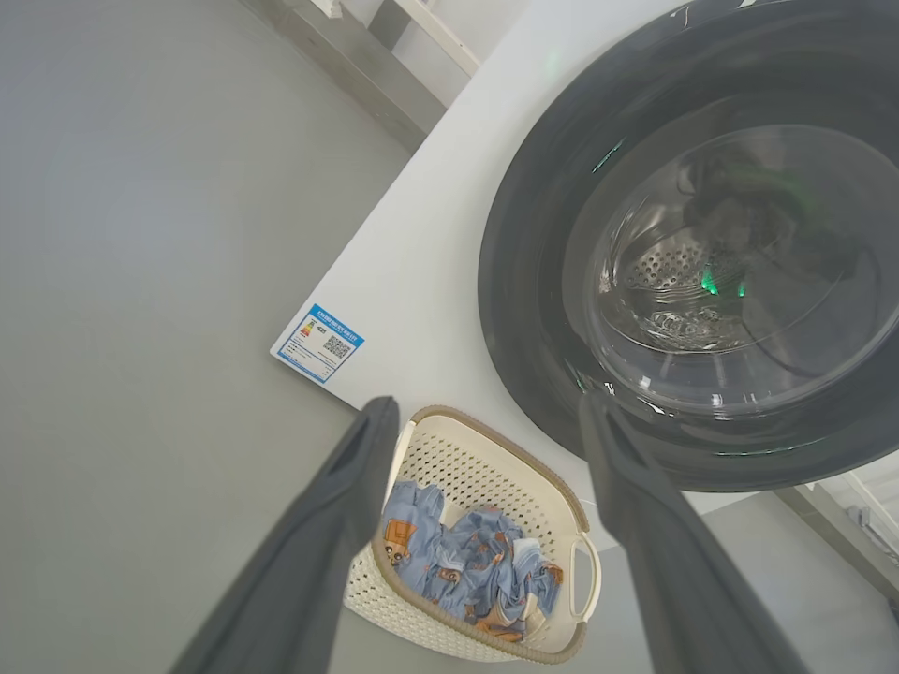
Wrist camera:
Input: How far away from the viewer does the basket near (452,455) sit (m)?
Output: ~0.568 m.
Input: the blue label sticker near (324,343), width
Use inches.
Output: ~2.4 in.
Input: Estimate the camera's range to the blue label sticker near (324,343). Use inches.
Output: ~19.6 in.
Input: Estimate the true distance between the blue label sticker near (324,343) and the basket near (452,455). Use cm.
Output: ~20.3 cm.
